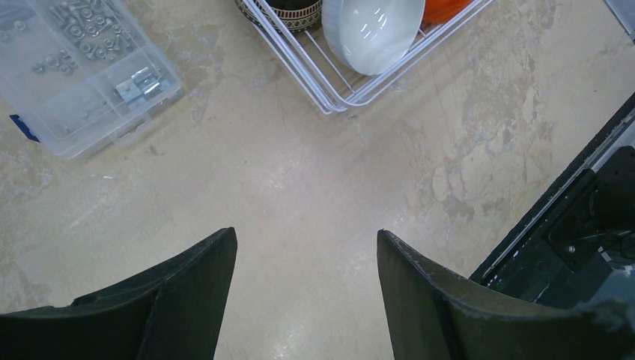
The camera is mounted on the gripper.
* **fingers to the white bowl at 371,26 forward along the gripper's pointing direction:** 27.4 centimetres.
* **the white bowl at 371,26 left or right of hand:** Right.
